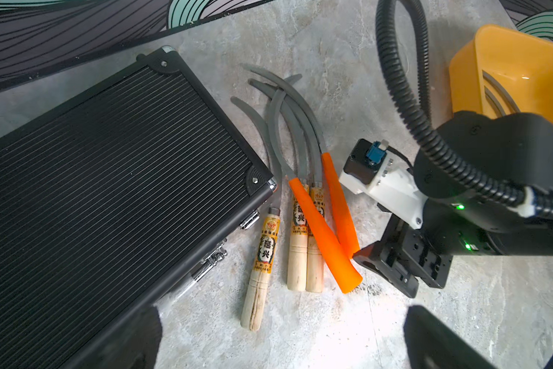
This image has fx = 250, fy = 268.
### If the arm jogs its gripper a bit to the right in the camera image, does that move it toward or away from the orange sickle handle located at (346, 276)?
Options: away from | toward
toward

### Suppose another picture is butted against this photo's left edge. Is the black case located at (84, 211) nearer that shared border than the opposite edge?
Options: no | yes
yes

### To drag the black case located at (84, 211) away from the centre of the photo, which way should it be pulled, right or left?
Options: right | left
left

